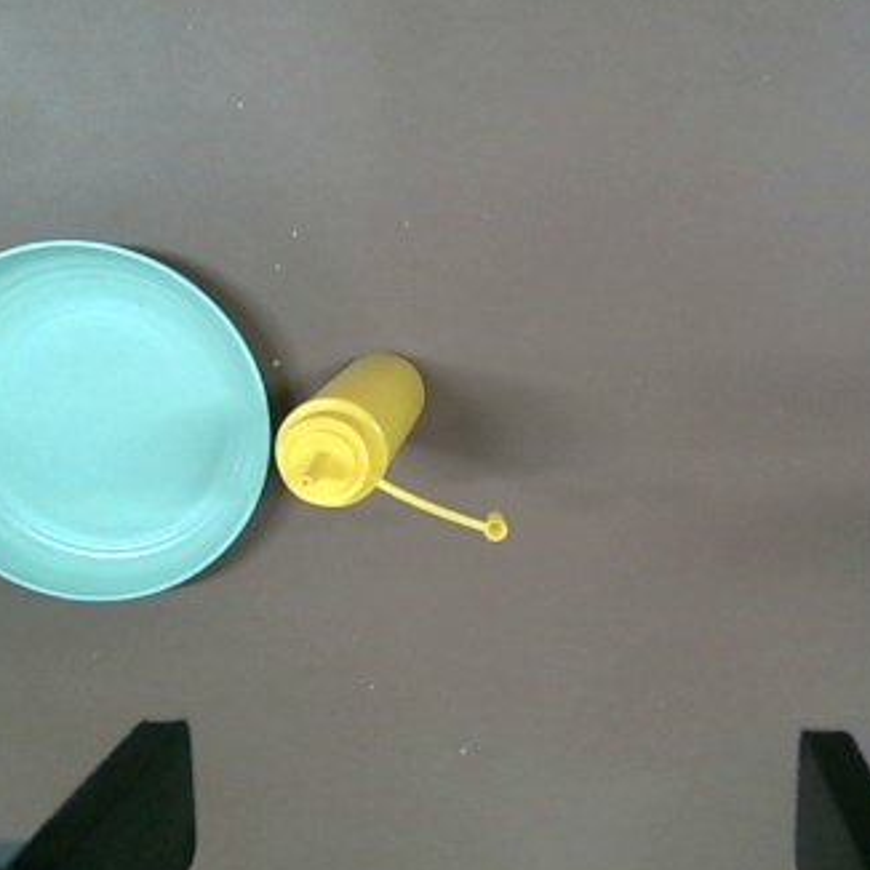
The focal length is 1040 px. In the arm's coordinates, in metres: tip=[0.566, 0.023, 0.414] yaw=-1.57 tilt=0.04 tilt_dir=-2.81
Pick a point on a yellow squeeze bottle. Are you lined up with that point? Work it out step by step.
Yellow squeeze bottle: pixel (337, 439)
Where the gripper would land: (535, 366)
Offset right in the image ≈ -0.080 m
Offset up in the image ≈ -0.007 m
Image right, in the arm's axes = (cos(yaw), sin(yaw)) = (cos(-1.57), sin(-1.57)) = (0.001, -1.000)
Image up, in the arm's axes = (-sin(yaw), cos(yaw)) = (1.000, 0.001)
Move = offset right · image right + offset up · image up = -0.080 · (0.001, -1.000) + (-0.007) · (1.000, 0.001) = (-0.007, 0.080) m
Goal = tip + move = (0.566, 0.023) + (-0.007, 0.080) = (0.559, 0.103) m
Length of the move = √((-0.007)² + 0.080²) = 0.080 m
Lined up (within 0.02 m)? 0.080 ≥ 0.02, so no
